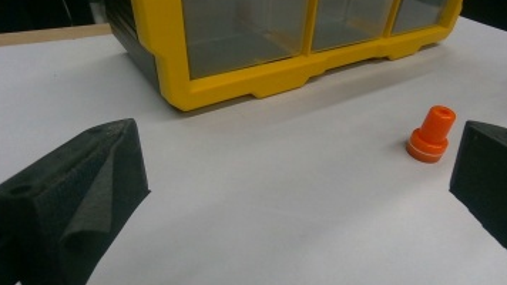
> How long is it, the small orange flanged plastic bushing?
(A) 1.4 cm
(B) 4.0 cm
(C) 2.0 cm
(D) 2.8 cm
B
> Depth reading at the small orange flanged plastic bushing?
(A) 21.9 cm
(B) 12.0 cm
A
